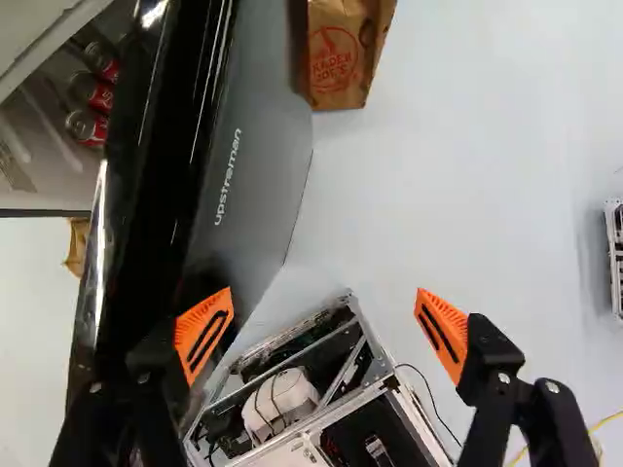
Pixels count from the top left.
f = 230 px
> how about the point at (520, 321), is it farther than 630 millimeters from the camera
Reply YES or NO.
YES.
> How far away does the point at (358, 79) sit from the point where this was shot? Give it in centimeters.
Approximately 76.1 centimeters.
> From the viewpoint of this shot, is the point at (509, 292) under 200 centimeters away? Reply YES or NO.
YES.
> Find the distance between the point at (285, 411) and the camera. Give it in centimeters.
Approximately 51.1 centimeters.
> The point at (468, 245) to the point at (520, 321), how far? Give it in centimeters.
Approximately 41.0 centimeters.
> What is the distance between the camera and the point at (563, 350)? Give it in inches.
Approximately 39.6 inches.
